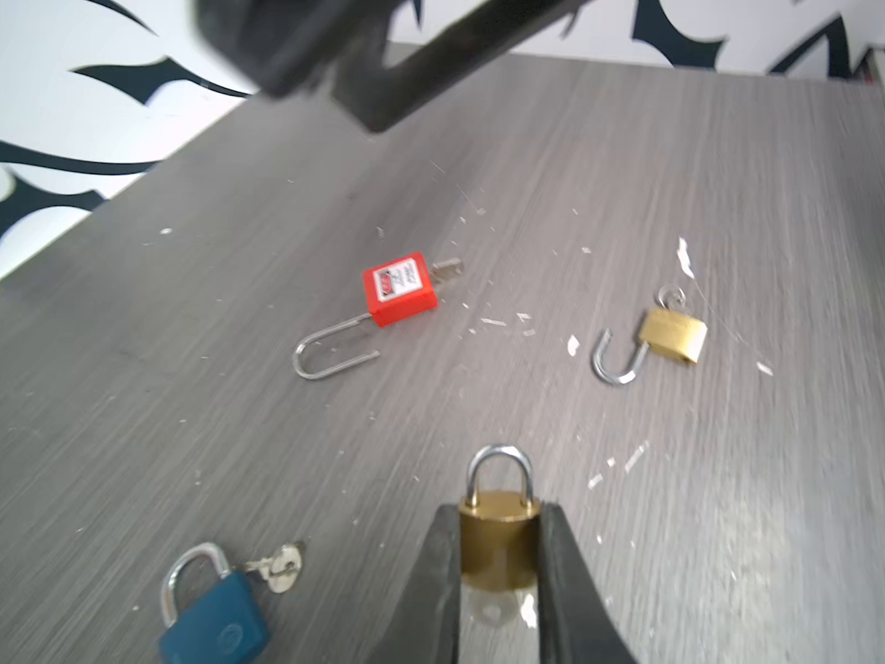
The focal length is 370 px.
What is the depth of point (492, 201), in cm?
33.4
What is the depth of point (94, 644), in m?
0.181
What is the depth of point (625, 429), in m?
0.215
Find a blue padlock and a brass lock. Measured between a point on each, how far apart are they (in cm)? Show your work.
Blue padlock: at (218, 632), depth: about 16.8 cm
Brass lock: at (499, 515), depth: about 8.7 cm
Difference in the image plane: about 15.5 cm
Depth difference = 16.8 - 8.7 = 8.1 cm
Total distance = sqrt(difference in the image plane^2 + depth difference^2) = sqrt(15.5^2 + 8.1^2) = 17.5 cm
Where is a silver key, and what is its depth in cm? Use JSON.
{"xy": [281, 568], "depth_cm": 19.1}
